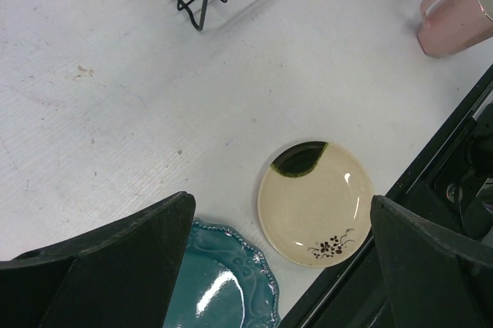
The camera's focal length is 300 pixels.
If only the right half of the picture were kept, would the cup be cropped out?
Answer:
no
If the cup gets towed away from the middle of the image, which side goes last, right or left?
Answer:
left
